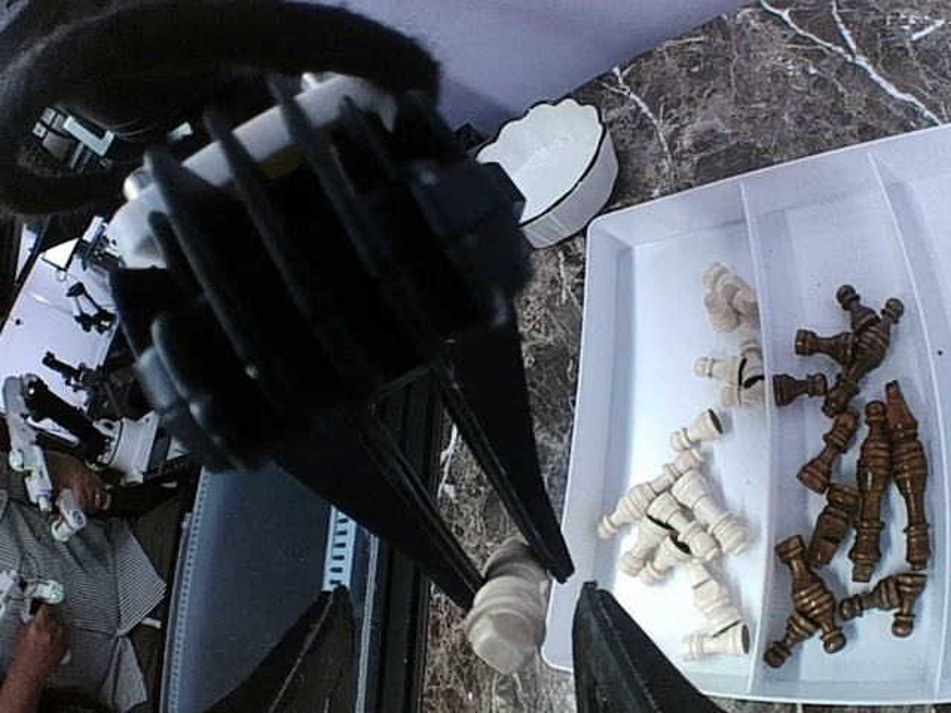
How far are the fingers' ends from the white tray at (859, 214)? Roughly 29.2 centimeters.
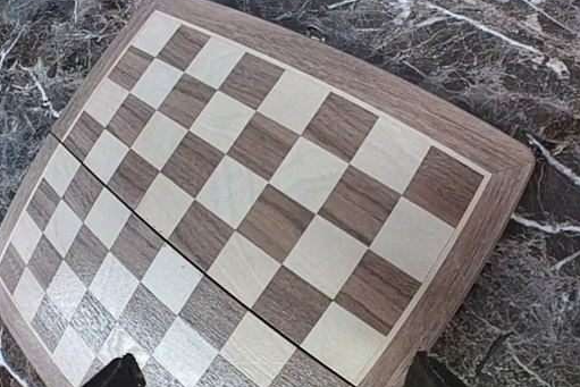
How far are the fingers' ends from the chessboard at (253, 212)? Roughly 11.3 centimeters.
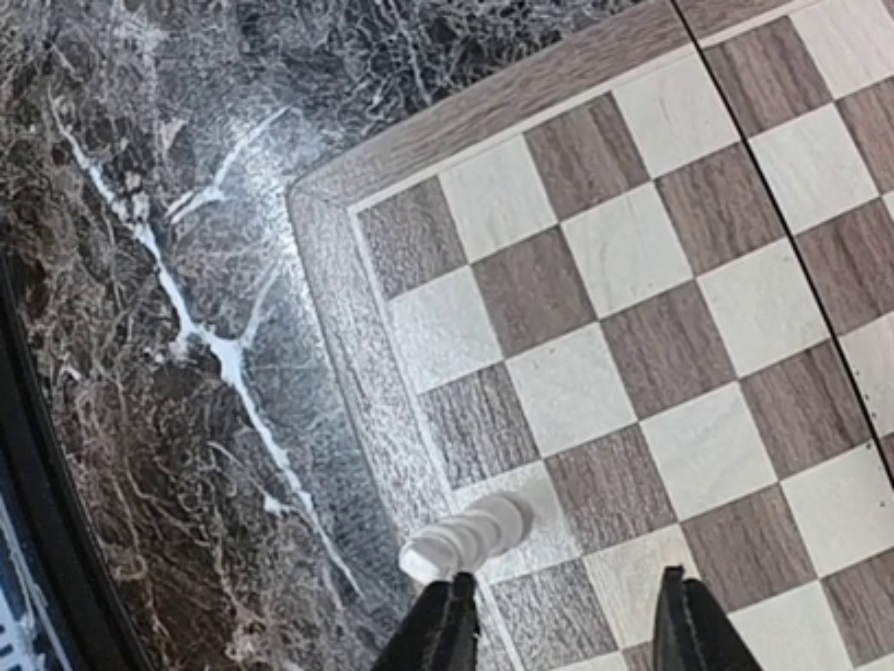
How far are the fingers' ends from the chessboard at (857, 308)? Roughly 13.3 centimeters.
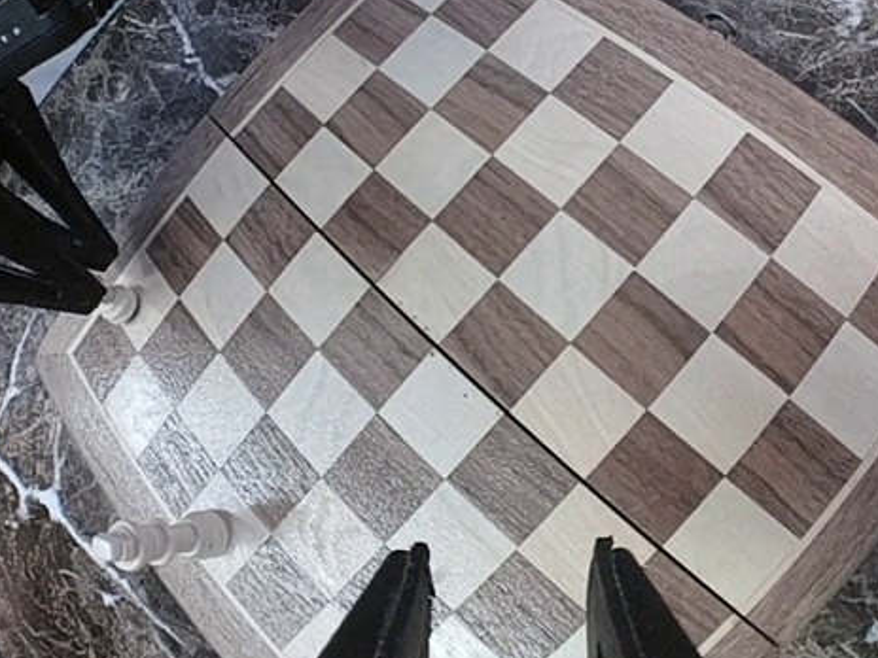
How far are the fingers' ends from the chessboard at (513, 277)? Roughly 11.7 centimeters.
